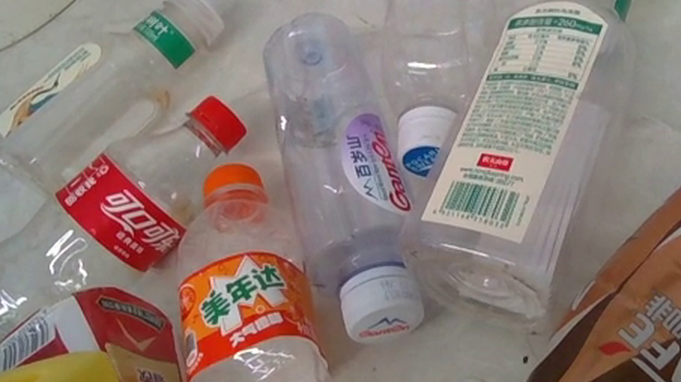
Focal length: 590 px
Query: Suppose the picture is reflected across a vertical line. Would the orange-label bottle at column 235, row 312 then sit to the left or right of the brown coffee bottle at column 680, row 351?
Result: right
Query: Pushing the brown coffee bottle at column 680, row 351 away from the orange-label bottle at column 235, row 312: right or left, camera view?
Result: right
